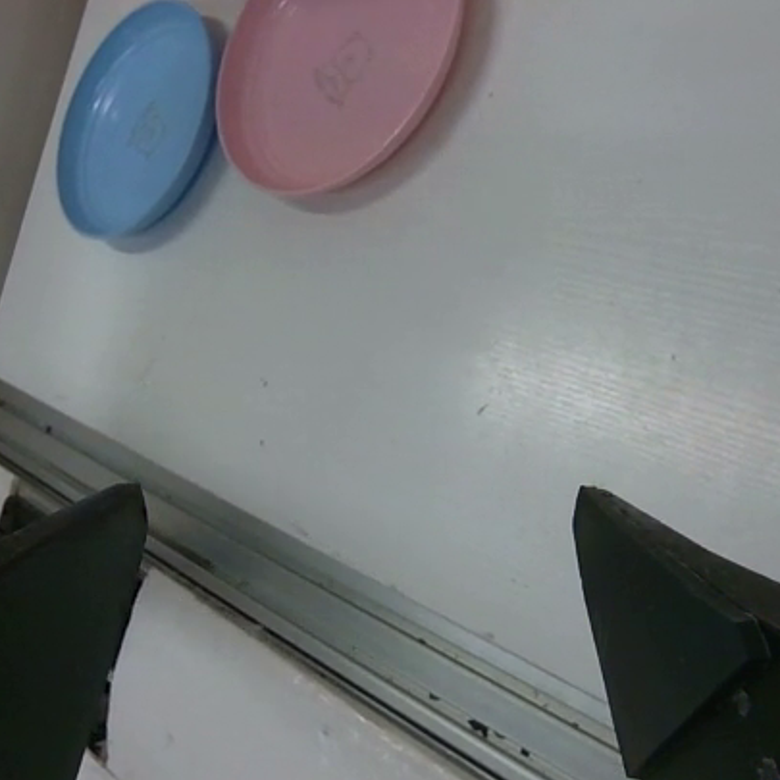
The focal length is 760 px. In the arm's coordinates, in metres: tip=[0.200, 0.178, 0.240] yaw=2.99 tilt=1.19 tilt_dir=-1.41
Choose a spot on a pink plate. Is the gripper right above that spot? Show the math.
Pink plate: pixel (343, 41)
Where the gripper would land: (691, 539)
Error right in the image ≈ -0.192 m
Error up in the image ≈ 0.327 m
Image right, in the arm's axes = (cos(yaw), sin(yaw)) = (cos(2.99), sin(2.99)) = (-0.989, 0.151)
Image up, in the arm's axes = (-sin(yaw), cos(yaw)) = (-0.151, -0.989)
Move = error right * image right + error up * image up = -0.192 * (-0.989, 0.151) + 0.327 * (-0.151, -0.989) = (0.141, -0.352) m
Target = tip + move = (0.200, 0.178) + (0.141, -0.352) = (0.341, -0.174) m
Distance to move = sqrt(0.141^2 + (-0.352)^2) = 0.379 m
Lined up (within 0.02 m)? 0.379 >= 0.02, so no
